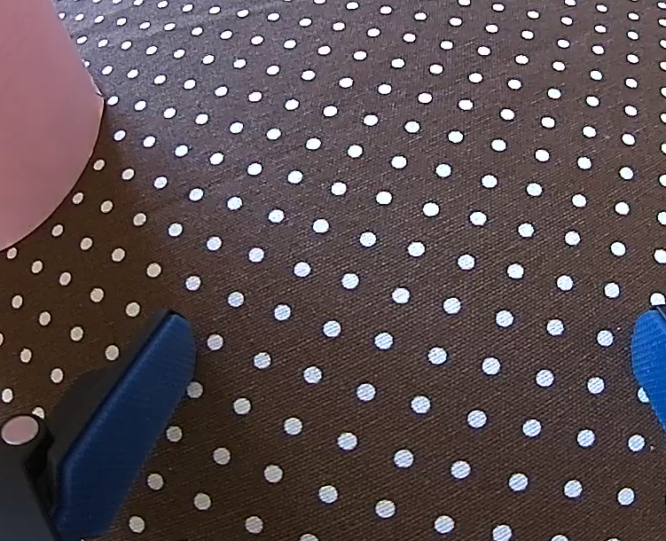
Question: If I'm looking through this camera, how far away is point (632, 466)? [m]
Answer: 0.11 m

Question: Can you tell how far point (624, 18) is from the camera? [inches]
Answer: 6 in

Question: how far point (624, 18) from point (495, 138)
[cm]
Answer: 8 cm

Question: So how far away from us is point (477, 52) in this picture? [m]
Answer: 0.16 m

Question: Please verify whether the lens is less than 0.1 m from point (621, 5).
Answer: Nope

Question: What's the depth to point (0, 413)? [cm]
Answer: 13 cm

